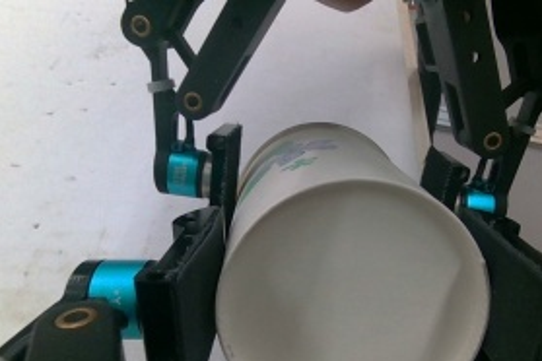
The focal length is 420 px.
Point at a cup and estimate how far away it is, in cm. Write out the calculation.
Location: (348, 292)
Edges: (226, 252), (487, 315)
Apparent span = √((487 - 226)² + (315 - 252)²) = 268 px
Real span ≈ 5.0 cm
Depth = focal length · real span / apparent span = 420 · 5.0 / 268 = 7.8 cm
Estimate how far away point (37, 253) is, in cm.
20.0
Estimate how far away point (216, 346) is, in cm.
18.3
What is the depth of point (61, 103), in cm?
25.6
